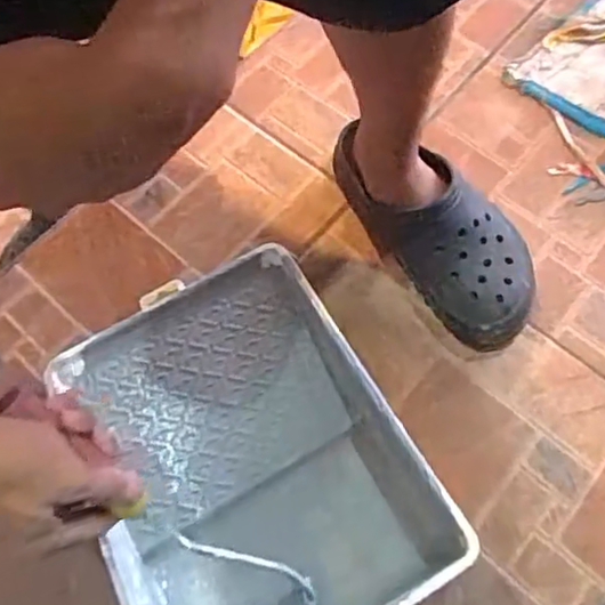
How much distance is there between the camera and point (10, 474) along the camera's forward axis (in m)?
0.417

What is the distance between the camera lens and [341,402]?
662mm

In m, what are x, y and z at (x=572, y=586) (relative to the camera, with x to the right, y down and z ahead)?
(0.222, 0.227, 0.607)

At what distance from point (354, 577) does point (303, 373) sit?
6.70 inches

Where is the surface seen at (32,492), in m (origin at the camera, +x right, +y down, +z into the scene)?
(-0.143, 0.099, 0.419)

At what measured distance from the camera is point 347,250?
0.746 m

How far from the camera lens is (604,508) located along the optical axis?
62.9 centimetres

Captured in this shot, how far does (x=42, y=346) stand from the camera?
0.750m

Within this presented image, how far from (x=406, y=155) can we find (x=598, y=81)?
0.283 meters

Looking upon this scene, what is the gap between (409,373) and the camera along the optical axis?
2.246 feet

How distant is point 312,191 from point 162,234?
0.165 meters

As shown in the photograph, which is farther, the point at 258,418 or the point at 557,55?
the point at 557,55

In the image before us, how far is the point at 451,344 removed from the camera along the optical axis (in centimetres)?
69.1

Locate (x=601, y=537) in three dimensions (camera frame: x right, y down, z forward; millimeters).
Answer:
(254, 194, 620)

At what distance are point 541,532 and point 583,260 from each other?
0.867 feet

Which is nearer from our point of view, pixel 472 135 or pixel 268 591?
pixel 268 591

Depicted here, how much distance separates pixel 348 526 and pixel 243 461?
0.344ft

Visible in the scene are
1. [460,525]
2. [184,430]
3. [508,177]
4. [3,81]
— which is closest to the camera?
[3,81]

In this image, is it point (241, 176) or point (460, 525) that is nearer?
point (460, 525)

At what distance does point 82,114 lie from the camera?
25.7 centimetres

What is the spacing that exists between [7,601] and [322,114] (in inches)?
22.12

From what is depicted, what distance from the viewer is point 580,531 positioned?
623 mm

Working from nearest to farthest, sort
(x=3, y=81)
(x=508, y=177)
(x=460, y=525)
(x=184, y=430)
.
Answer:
(x=3, y=81) → (x=460, y=525) → (x=184, y=430) → (x=508, y=177)
